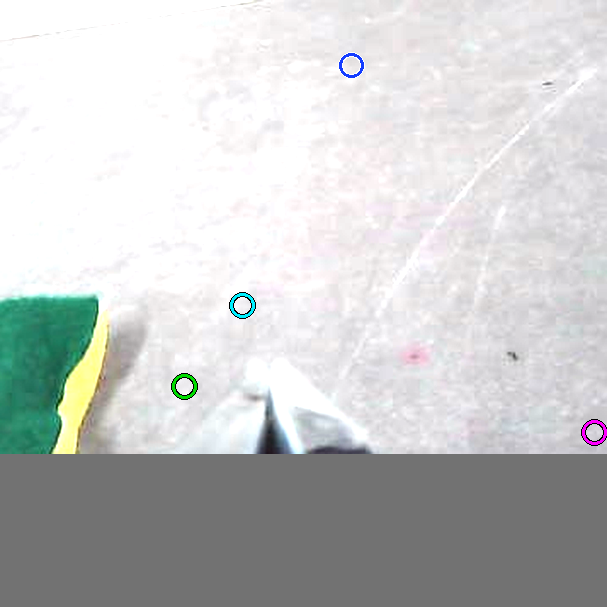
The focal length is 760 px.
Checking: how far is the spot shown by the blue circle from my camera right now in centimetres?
Roughly 57.2 centimetres from the viewpoint.
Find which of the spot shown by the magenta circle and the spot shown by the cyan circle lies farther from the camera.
That would be the spot shown by the cyan circle.
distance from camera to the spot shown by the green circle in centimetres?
Depth: 31.3 centimetres.
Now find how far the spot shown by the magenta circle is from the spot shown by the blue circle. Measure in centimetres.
~36.8 centimetres
